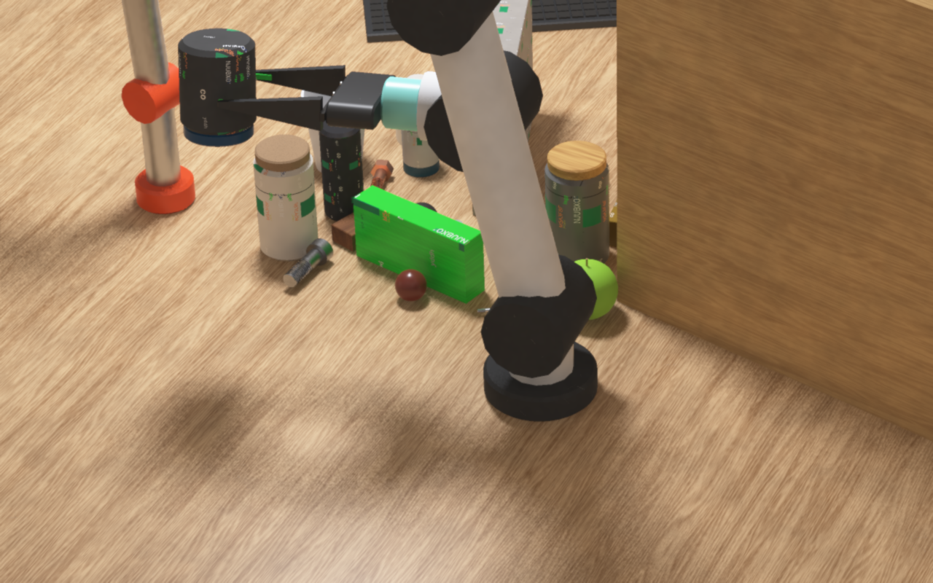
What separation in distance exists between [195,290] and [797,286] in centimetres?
77.2

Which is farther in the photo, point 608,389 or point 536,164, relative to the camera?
point 536,164

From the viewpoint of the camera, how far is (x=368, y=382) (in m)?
3.532

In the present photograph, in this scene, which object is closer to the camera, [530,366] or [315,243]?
[530,366]

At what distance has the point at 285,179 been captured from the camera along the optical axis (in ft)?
12.055

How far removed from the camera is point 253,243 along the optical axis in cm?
378.8

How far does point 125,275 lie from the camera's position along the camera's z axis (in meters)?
3.734

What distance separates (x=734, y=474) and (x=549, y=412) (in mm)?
232

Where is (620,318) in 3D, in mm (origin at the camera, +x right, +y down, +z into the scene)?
(189, 33, 3626)

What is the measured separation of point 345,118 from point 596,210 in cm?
43.7

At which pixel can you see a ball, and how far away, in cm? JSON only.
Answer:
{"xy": [410, 285], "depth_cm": 364.3}

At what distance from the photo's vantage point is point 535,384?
11.342 ft

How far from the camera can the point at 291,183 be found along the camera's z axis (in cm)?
367.9

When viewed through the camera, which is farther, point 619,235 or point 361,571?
point 619,235

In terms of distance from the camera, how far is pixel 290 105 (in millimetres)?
3368

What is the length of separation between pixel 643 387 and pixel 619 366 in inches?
1.95

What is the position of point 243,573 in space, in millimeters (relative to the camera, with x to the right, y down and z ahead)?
(-245, 310, 3245)

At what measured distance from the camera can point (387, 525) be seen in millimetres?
3308
